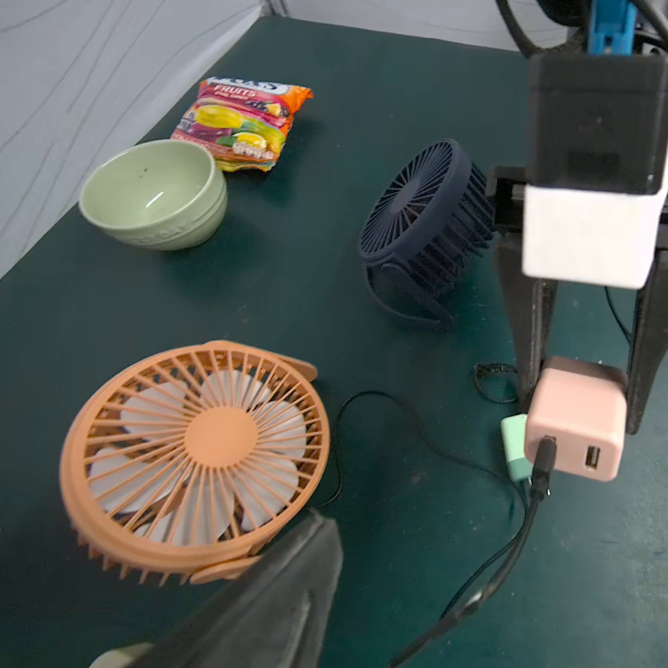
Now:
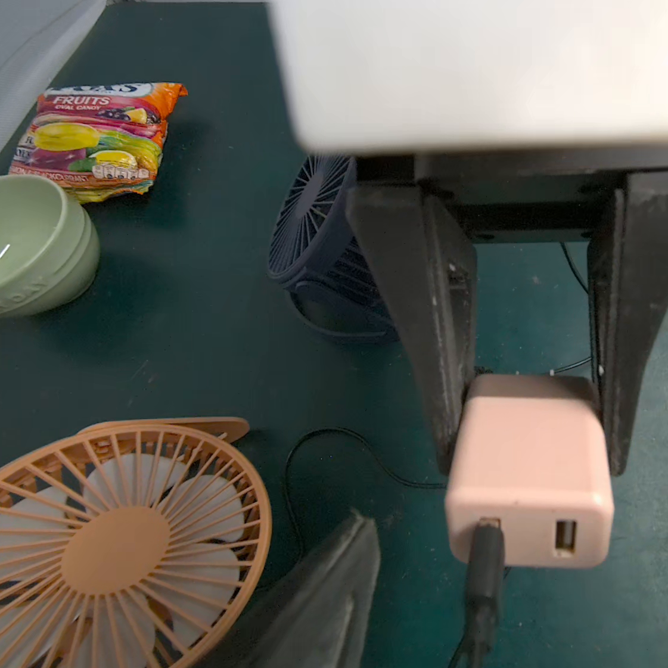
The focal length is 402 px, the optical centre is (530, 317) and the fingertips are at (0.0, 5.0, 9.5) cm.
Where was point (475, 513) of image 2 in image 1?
[542, 432]
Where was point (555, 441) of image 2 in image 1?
[595, 401]
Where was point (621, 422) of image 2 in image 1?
[638, 400]
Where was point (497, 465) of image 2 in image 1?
[558, 407]
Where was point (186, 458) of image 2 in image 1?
[274, 384]
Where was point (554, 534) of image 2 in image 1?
[585, 455]
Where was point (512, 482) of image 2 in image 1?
[566, 418]
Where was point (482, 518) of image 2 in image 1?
[546, 435]
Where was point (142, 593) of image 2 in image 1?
[233, 475]
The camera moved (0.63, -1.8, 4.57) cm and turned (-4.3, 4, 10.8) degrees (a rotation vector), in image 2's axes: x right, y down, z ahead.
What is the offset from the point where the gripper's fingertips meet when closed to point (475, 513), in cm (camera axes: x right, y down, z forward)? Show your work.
Match in image 1: (542, 432)
Lens distortion: small
Without the rotation = (542, 432) rotated by (4.3, -4, -10.8) degrees = (532, 398)
Shift in y = 398 − 513 = -115 px
Pixels from centre = 398 − 317 = 81 px
Depth = (focal length × move down − pixels from centre × move ahead) / shift = (402 × (-1.8) − 81 × 4.57) / (-115) = (-723.6 − 370.17) / (-115) = -1093.77 / (-115) = 9.5 cm
Right of the camera ≈ -1.3 cm
Down from the camera ≈ 4.3 cm
Offset = (right, down, depth) − fingertips = (-1.3, 4.3, 9.5) − (0.0, 5.0, 9.5) = (-1.3, -0.7, 0.0) cm
Between the fingers? yes
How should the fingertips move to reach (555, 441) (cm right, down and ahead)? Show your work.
Match in image 1: (595, 401)
Lens distortion: small
Without the rotation = (595, 401) rotated by (4.3, -4, -10.8) degrees = (577, 359)
Shift in y = 359 − 441 = -82 px
Pixels from centre = 359 − 317 = 42 px
Depth = (focal length × move down − pixels from centre × move ahead) / shift = (402 × (-1.8) − 42 × 4.57) / (-82) = (-723.6 − 191.94) / (-82) = -915.54 / (-82) = 11.2 cm
Right of the camera ≈ 0.7 cm
Down from the camera ≈ 3.3 cm
Offset = (right, down, depth) − fingertips = (0.7, 3.3, 11.2) − (0.0, 5.0, 9.5) = (0.7, -1.7, 1.7) cm
Between the fingers? no
